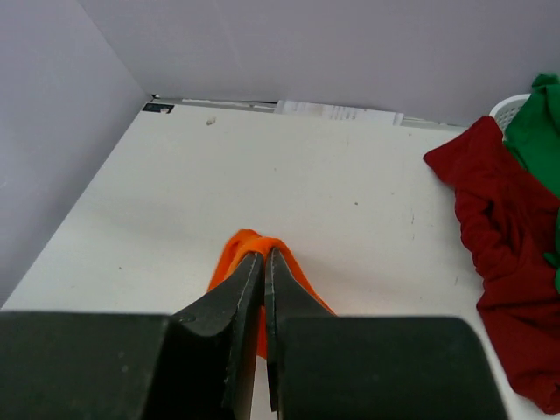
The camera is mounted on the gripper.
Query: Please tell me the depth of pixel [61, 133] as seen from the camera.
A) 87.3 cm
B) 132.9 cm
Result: A
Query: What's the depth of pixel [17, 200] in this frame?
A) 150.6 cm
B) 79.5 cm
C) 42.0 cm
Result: B
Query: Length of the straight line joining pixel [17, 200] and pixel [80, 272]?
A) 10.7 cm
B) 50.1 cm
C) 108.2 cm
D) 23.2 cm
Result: D
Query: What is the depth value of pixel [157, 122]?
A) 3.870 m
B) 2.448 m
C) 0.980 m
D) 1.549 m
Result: C
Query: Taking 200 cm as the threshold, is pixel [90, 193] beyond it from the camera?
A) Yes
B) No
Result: B
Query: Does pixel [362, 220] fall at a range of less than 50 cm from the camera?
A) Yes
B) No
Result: B
